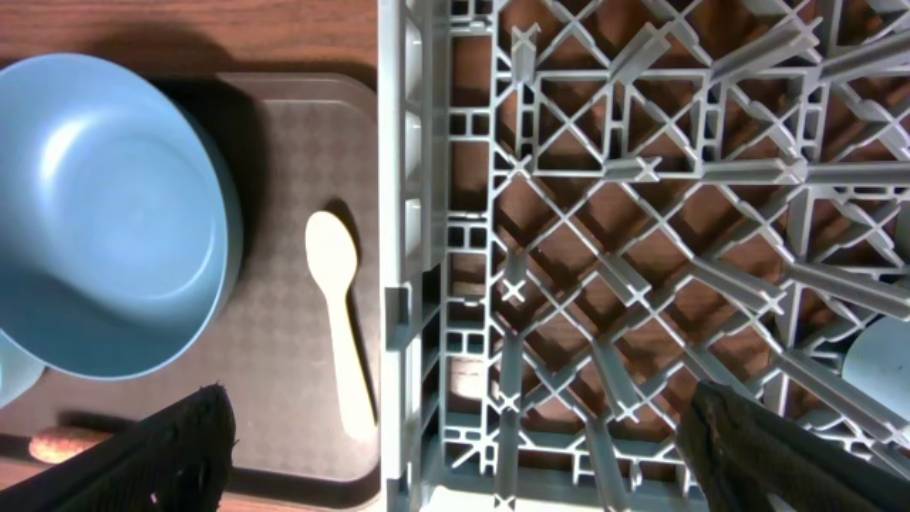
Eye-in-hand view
What is the lateral distance, with direction, from the gripper tips to the rack at pixel (640, 212), in centimeters? Format: JSON Use signs: + is right.

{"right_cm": 11.2}

How far does the TCP still need to travel forward to reach the level of the rack at pixel (640, 212), in centimeters? Format: JSON

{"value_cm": 18.9}

